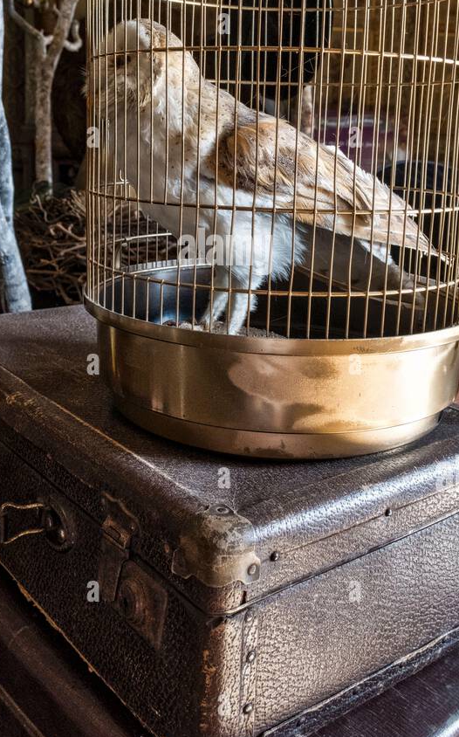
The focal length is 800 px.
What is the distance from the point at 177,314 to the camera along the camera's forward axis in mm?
1238

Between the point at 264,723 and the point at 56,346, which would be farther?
the point at 56,346

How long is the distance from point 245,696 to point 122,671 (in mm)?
179

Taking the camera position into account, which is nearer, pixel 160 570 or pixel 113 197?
pixel 160 570

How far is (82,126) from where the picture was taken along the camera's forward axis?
4831 millimetres

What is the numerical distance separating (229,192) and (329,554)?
585mm

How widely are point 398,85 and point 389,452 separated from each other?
1.74ft

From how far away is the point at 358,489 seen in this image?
1.04 m

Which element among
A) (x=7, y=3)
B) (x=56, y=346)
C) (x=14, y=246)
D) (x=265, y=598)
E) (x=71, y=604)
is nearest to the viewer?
(x=265, y=598)

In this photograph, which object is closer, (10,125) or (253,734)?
(253,734)

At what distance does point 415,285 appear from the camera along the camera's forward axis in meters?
1.18

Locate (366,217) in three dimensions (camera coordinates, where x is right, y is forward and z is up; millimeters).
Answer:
(205, 1179, 225)

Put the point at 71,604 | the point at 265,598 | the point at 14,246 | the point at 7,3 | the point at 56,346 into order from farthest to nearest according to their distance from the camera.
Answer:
the point at 7,3 > the point at 14,246 > the point at 56,346 > the point at 71,604 > the point at 265,598

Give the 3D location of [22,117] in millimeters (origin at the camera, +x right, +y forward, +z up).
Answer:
(-1355, 5090, 1638)

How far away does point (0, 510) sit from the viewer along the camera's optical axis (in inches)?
51.5

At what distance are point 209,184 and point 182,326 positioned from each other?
0.27m

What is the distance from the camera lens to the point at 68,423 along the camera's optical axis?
1.18 metres

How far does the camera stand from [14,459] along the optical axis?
1.29m

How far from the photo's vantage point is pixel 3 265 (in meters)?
2.54

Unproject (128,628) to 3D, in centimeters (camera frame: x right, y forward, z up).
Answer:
(-13, 104, -32)

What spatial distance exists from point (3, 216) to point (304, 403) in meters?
1.77

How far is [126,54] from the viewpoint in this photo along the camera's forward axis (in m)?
1.22

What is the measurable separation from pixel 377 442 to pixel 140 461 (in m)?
0.32
